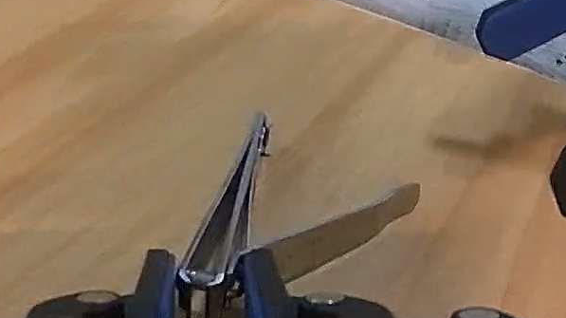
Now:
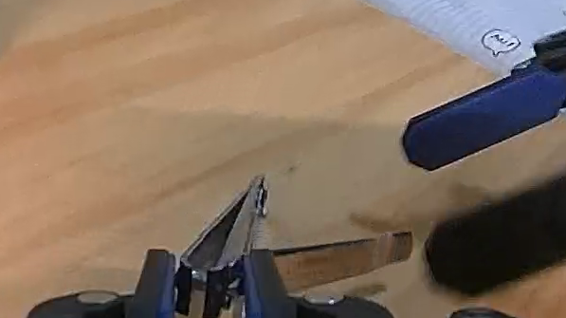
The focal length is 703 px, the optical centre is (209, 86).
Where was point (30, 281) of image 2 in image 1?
out of view
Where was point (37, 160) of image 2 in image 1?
out of view
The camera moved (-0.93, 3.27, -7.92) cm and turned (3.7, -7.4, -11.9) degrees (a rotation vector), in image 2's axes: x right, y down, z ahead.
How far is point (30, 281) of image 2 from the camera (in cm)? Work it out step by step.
Same point in image 1: out of view, so can't triangulate
Estimated depth: about 18.2 cm
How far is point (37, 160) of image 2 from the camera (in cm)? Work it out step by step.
Same point in image 1: out of view, so can't triangulate
Estimated depth: about 22.7 cm
